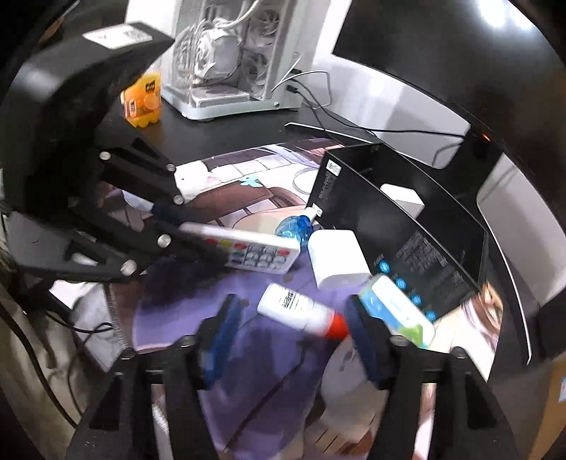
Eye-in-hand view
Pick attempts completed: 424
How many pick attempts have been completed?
424 pick attempts

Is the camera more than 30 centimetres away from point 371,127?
Yes.

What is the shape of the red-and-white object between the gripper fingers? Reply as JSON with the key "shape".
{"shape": "cylinder"}

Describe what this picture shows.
A robot gripper's dark fingers reach toward a cluttered desk with a patterned mat, where small items such as a remote control, white blocks and a red-and-white cylinder lie near an open black box, with another black robotic arm on the left.

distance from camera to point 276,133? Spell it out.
Thirty-four centimetres.

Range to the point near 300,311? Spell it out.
Fourteen centimetres.

